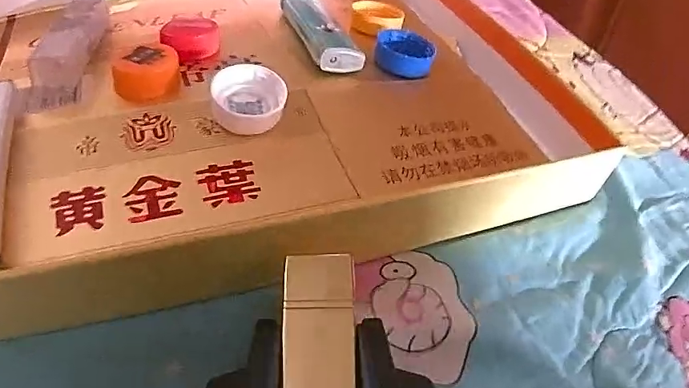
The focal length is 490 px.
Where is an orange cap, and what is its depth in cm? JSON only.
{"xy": [144, 70], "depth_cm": 18.8}
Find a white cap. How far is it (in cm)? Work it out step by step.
Location: (248, 100)
Endpoints: (211, 98), (287, 98)
Span in pixels = 287 - 211 = 76 px
True span ≈ 3.0 cm
Distance = focal length × true span / span in pixels = 490 × 3.0 / 76 = 19.3 cm
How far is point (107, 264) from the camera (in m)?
0.115
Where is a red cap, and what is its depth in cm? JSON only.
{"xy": [189, 39], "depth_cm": 21.4}
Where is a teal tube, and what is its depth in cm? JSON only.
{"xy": [320, 30], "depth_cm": 23.1}
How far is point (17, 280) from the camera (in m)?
0.106
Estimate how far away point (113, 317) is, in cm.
13.5
